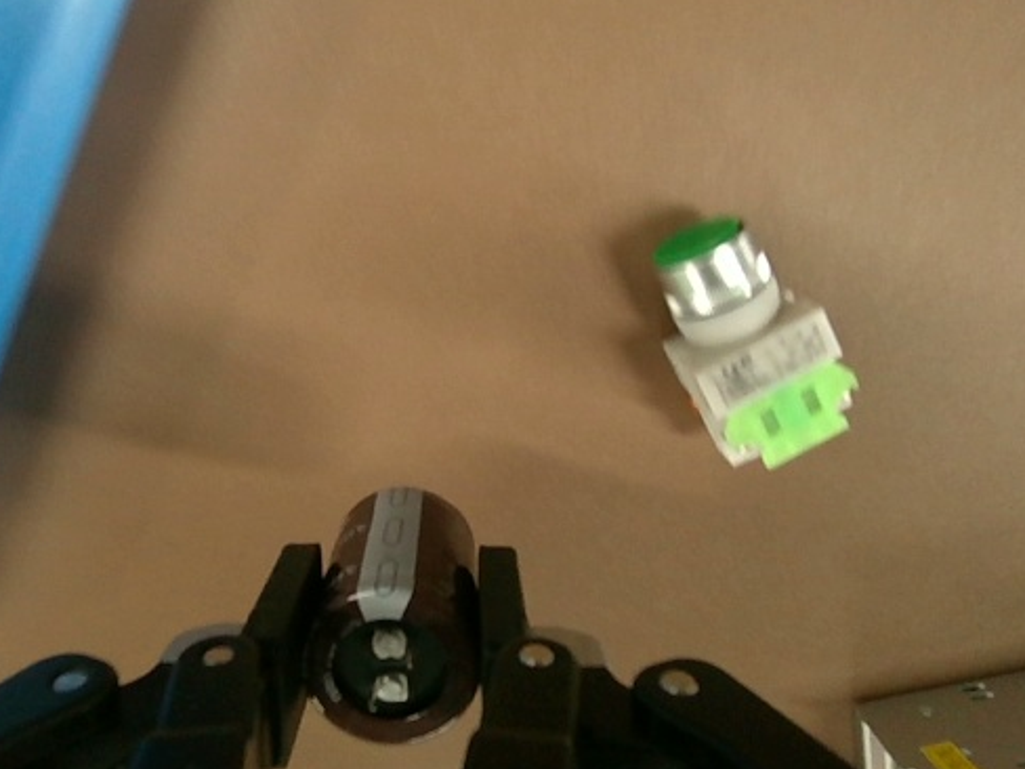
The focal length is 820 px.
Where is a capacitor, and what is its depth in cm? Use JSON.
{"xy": [391, 673], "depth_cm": 13.8}
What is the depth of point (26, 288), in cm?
22.3
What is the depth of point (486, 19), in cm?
21.0
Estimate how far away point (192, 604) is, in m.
0.250
